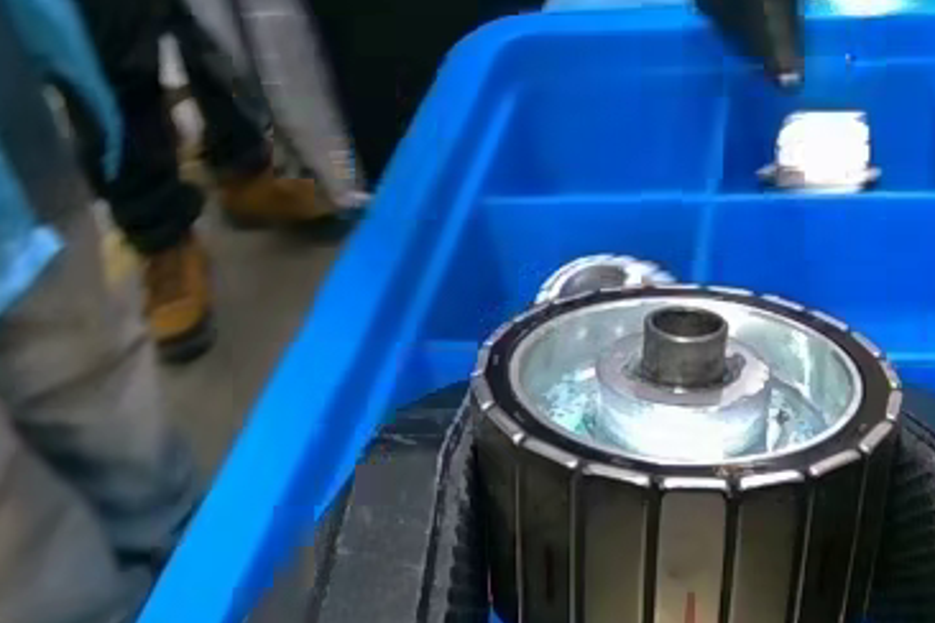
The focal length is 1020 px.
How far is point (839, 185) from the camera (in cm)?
22.7
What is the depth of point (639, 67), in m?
0.25
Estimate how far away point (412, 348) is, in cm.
19.2
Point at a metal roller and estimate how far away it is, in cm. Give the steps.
Pixel: (688, 442)
Endpoints: (484, 492), (885, 492)
Span in pixels = 885 - 484 = 401 px
Actual span: about 3.2 cm
Distance from the camera = focal length * actual span / span in pixels = 1020 * 3.2 / 401 = 8.1 cm
